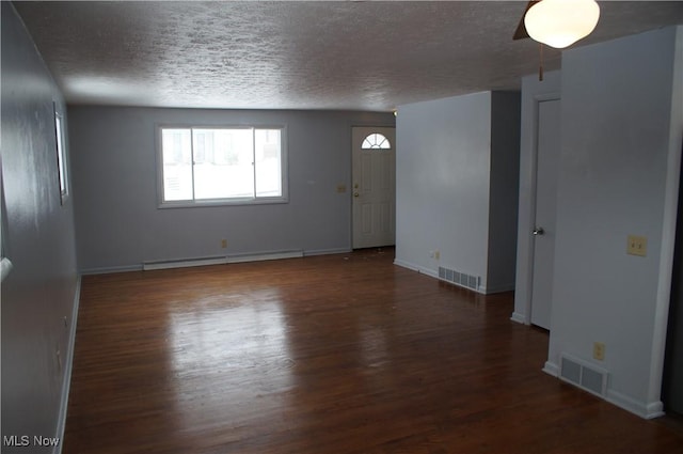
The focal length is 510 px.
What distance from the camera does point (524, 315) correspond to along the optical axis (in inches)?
188

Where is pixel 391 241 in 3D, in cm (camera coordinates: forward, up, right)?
(881, -26, 86)

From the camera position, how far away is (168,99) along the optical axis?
611 cm

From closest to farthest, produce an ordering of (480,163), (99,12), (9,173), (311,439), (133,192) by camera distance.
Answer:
(9,173), (99,12), (311,439), (480,163), (133,192)

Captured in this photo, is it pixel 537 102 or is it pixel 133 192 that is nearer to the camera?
pixel 537 102

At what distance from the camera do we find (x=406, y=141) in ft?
23.1

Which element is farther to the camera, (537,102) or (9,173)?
(537,102)

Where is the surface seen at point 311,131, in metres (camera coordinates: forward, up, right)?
(8.02, 1.49, -0.48)

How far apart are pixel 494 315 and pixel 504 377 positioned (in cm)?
146

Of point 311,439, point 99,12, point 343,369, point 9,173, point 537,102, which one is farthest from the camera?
point 537,102

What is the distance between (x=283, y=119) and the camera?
7.83 m

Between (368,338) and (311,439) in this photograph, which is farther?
(368,338)

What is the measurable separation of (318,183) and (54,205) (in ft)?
16.1

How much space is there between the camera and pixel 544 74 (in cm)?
438

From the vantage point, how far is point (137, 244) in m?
7.16

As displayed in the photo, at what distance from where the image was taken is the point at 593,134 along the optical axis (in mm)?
3342

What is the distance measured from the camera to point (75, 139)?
6.71 metres

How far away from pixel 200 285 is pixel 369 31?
14.4 feet

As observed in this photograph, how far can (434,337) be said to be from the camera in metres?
4.45

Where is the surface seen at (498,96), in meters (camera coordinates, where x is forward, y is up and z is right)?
(5.51, 1.41, 1.70)

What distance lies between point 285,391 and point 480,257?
3180 millimetres

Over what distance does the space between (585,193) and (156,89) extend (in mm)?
4090

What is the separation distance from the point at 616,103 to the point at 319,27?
192 cm
